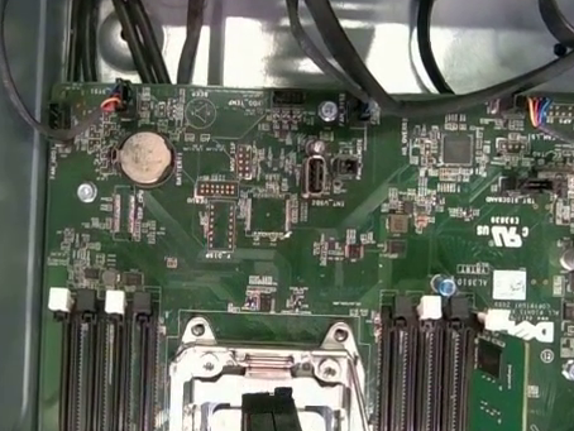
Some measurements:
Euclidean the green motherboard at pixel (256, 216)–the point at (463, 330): 90 mm
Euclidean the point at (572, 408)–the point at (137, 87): 214 mm
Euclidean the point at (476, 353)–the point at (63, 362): 157 mm
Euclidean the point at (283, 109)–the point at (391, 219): 60 mm
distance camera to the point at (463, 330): 198 mm
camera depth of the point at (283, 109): 200 mm
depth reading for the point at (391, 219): 201 mm
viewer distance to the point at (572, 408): 208 mm
